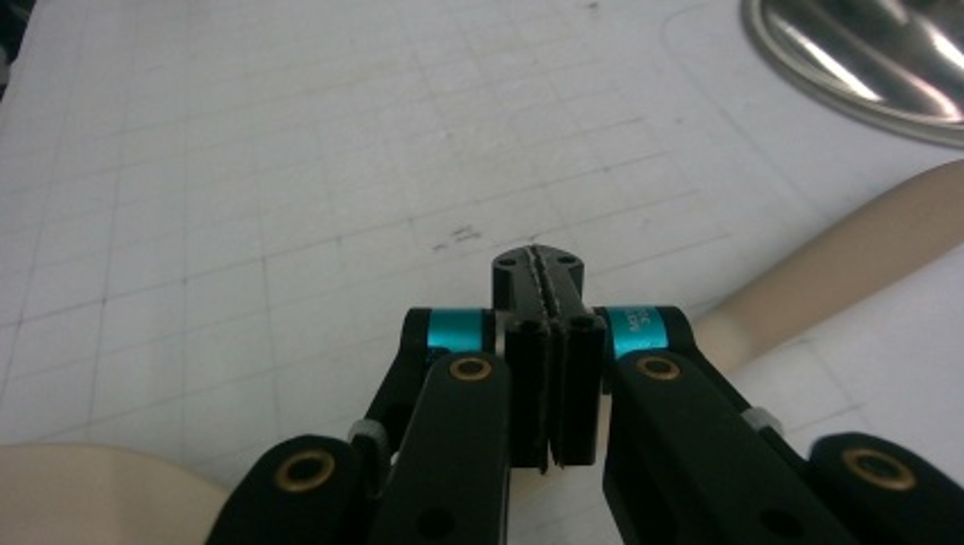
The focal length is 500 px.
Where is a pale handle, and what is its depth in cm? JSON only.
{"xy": [901, 230], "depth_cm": 14.4}
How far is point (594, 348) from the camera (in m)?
0.07
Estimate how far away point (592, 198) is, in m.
0.17
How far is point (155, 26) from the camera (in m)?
0.23
